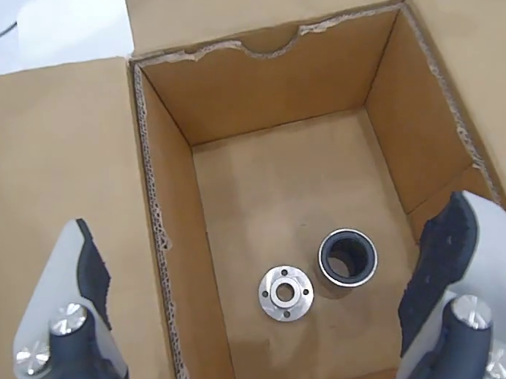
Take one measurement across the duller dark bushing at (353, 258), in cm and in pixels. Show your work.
Physical size ≈ 5.1 cm
Edge pixels: (318, 258), (377, 258)
Size in the image = 377 − 318 = 59 px
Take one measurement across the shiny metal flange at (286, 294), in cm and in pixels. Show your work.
Physical size ≈ 5.8 cm
Edge pixels: (258, 294), (314, 294)
Size in the image = 314 − 258 = 56 px
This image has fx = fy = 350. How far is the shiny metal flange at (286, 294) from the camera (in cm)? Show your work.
Distance from the camera = focal length × physical size / size in the image = 350 × 5.8 / 56 = 36.2 cm
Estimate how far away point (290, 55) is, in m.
0.305
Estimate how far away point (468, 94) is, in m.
0.243
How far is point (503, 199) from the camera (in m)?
0.224
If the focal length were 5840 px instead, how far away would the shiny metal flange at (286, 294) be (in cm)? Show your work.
Distance from the camera = focal length × physical size / size in the image = 5840 × 5.8 / 56 = 604.9 cm
